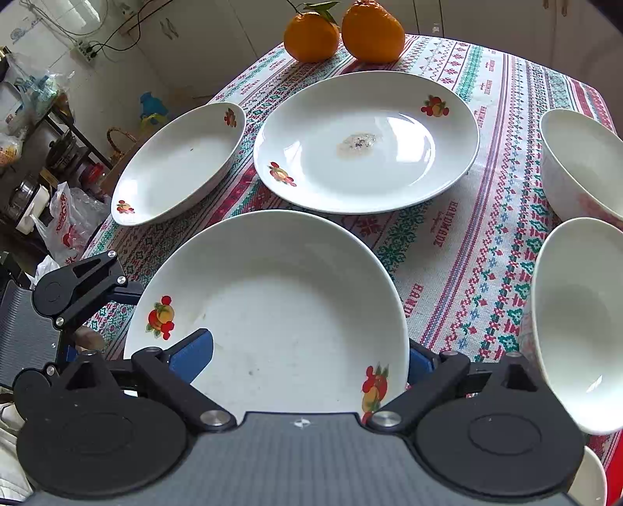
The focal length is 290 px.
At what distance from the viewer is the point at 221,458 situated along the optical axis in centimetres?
4.4

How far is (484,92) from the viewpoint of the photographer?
0.226 metres

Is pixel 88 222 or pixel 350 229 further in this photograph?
pixel 88 222

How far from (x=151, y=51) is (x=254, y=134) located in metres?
1.715

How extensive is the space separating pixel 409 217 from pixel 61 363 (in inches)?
10.64

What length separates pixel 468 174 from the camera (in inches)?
7.48

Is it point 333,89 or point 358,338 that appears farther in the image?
point 333,89

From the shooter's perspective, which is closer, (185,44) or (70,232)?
(70,232)

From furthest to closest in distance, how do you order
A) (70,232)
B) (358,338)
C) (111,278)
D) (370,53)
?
(70,232), (370,53), (111,278), (358,338)

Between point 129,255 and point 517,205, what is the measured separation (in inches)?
14.07

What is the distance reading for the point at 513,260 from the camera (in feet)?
0.498

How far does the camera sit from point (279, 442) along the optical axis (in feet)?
0.161

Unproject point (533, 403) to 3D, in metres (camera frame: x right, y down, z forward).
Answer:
(0.058, 0.034, 0.049)

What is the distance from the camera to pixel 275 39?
0.950 metres

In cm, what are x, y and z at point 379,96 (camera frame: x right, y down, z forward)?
(7.5, -16.6, 24.0)

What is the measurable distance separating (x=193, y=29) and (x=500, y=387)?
5.401 ft

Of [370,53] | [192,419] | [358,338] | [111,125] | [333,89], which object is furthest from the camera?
[111,125]

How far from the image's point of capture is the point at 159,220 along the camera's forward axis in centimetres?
24.0

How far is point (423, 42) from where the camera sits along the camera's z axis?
0.299m

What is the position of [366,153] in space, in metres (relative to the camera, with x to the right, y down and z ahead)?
(0.055, -0.096, 0.227)

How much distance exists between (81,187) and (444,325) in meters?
1.730

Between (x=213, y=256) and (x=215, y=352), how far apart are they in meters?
0.067

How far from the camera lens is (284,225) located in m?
0.180
